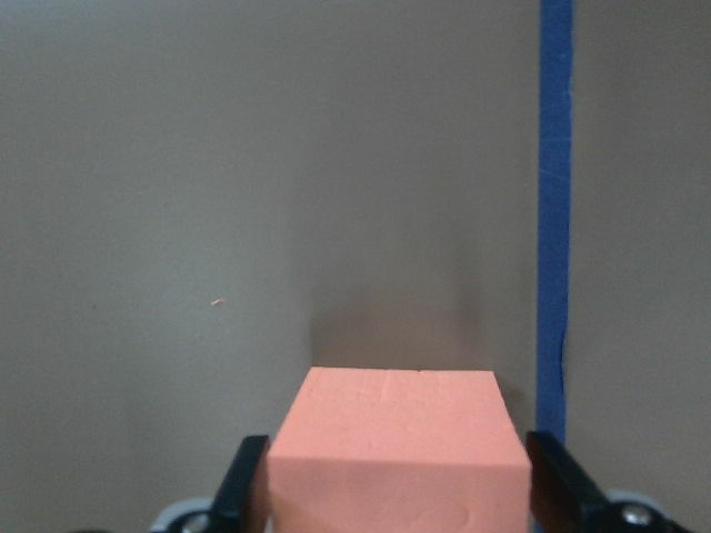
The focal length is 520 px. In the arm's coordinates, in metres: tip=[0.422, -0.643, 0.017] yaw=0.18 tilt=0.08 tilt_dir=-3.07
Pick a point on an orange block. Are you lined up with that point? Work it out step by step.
Orange block: pixel (379, 450)
Where the gripper would land: (396, 453)
Gap right in the picture ~ -0.004 m
Gap up in the picture ~ 0.019 m
Picture right, in the arm's axes = (cos(yaw), sin(yaw)) = (cos(0.18), sin(0.18)) = (0.984, 0.179)
Picture up, in the arm's axes = (-sin(yaw), cos(yaw)) = (-0.179, 0.984)
Move = gap right * picture right + gap up * picture up = -0.004 * (0.984, 0.179) + 0.019 * (-0.179, 0.984) = (-0.007, 0.018) m
Goal = tip + move = (0.422, -0.643) + (-0.007, 0.018) = (0.415, -0.625) m
Distance to move = sqrt((-0.007)**2 + 0.018**2) = 0.019 m
Lined up (within 0.02 m)? 0.019 < 0.02, so yes
